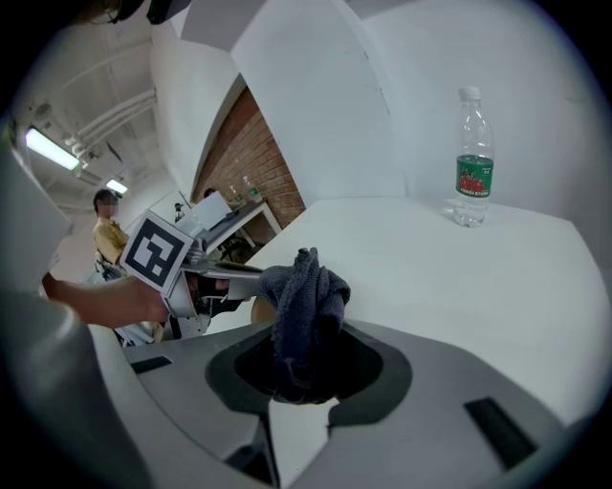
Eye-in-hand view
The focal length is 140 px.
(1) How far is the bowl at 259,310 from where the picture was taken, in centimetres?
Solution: around 15.6 centimetres
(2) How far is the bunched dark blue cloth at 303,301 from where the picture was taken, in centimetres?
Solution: around 8.1 centimetres
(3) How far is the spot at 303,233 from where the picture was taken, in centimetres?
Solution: around 38.7 centimetres
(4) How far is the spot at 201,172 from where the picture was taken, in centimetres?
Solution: around 168.3 centimetres
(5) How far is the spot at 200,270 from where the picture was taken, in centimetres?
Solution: around 13.4 centimetres
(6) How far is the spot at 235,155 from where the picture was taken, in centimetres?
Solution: around 96.5 centimetres
